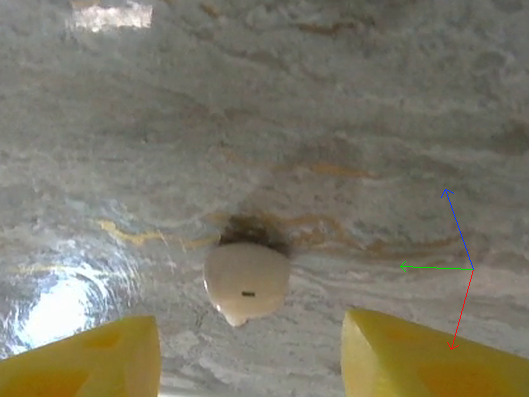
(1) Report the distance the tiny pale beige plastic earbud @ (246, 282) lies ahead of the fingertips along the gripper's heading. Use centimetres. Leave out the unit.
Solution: 1.0
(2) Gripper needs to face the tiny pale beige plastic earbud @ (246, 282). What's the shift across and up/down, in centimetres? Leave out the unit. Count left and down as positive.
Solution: [0.1, -0.5]
